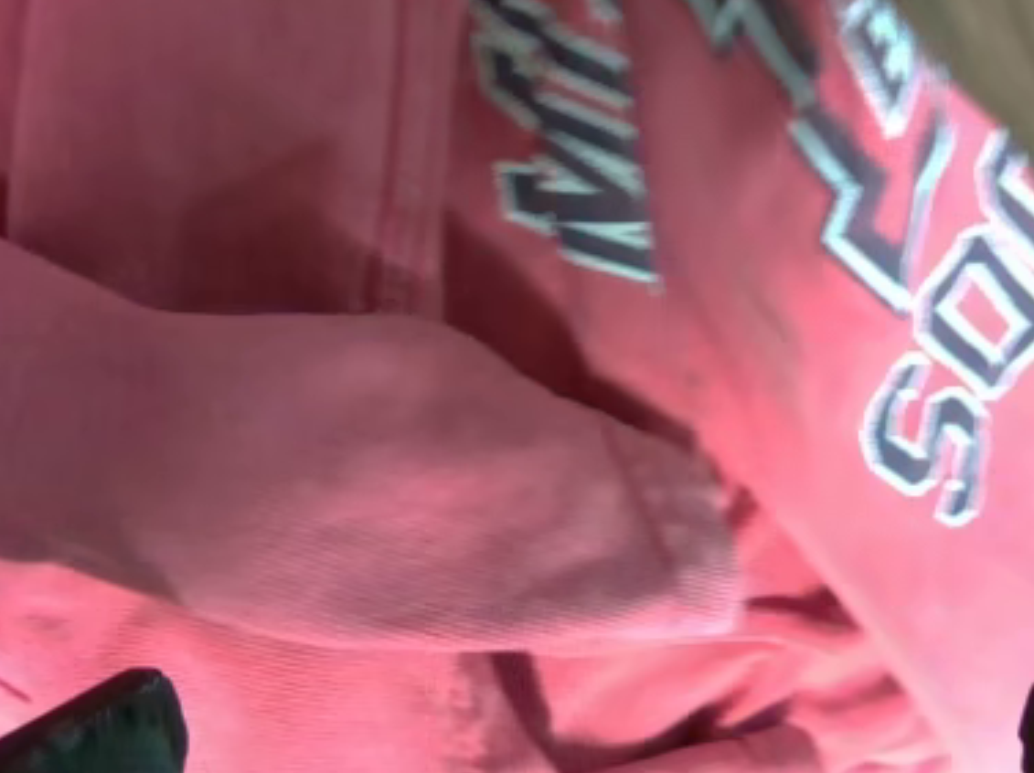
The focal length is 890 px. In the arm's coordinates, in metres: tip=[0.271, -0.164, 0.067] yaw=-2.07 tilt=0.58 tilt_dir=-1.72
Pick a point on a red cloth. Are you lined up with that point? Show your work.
Red cloth: pixel (335, 341)
Going straight down, the gripper lands at: (478, 594)
Offset right in the image ≈ -0.013 m
Offset up in the image ≈ 0.034 m
Image right, in the arm's axes = (cos(yaw), sin(yaw)) = (cos(-2.07), sin(-2.07)) = (-0.479, -0.878)
Image up, in the arm's axes = (-sin(yaw), cos(yaw)) = (0.878, -0.479)
Move = offset right × image right + offset up × image up = -0.013 × (-0.479, -0.878) + 0.034 × (0.878, -0.479) = (0.036, -0.005) m
Target = tip + move = (0.271, -0.164) + (0.036, -0.005) = (0.307, -0.169) m
Distance to move = √(0.036² + (-0.005)²) = 0.036 m
Lined up (within 0.02 m)? 0.036 ≥ 0.02, so no
